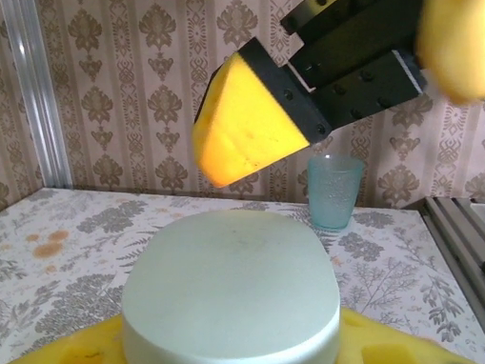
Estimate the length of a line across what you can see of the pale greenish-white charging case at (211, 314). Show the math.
True size ≈ 3.4 cm
Edge pixels: (123, 314), (338, 314)
Apparent size = 338 - 123 = 215 px
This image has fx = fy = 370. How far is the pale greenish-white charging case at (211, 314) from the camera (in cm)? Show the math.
Distance = focal length * true size / apparent size = 370 * 3.4 / 215 = 5.9 cm
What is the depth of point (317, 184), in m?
0.530
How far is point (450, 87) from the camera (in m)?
0.070
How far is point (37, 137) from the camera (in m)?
0.743
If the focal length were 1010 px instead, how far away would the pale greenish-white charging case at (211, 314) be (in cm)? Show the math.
Distance = focal length * true size / apparent size = 1010 * 3.4 / 215 = 16.0 cm
